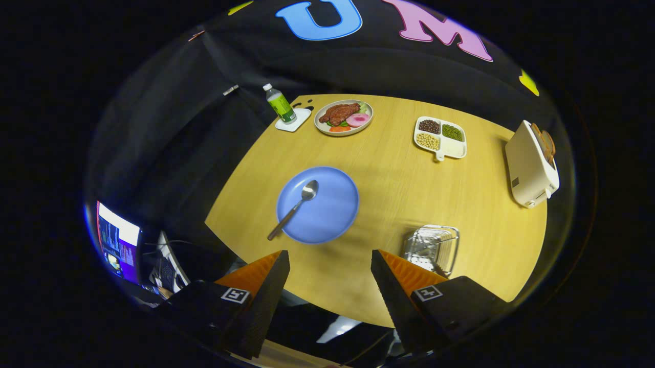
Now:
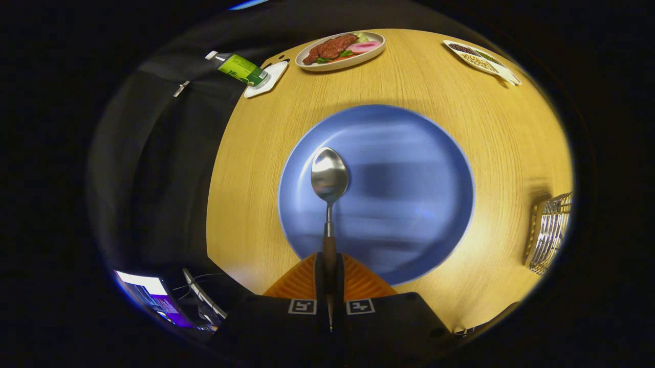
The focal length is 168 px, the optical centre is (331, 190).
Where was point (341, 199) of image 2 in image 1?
[305, 202]
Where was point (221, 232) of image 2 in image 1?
[228, 207]
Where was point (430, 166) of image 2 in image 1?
[345, 199]
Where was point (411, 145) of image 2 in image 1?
[342, 189]
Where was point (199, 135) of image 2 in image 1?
[227, 133]
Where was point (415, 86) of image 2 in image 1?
[365, 159]
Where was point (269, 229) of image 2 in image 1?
[264, 210]
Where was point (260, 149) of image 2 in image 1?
[275, 168]
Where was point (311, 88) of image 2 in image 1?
[315, 142]
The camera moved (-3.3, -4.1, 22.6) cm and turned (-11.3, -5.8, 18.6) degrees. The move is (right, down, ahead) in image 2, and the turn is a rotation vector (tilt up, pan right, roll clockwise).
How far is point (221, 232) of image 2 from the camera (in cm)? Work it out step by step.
Match in image 1: (228, 207)
Lens distortion: too large to triangulate
Depth ≈ 29.7 cm
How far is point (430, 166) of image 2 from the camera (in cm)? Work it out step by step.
Match in image 1: (345, 199)
Lens distortion: too large to triangulate
Depth ≈ 14.2 cm
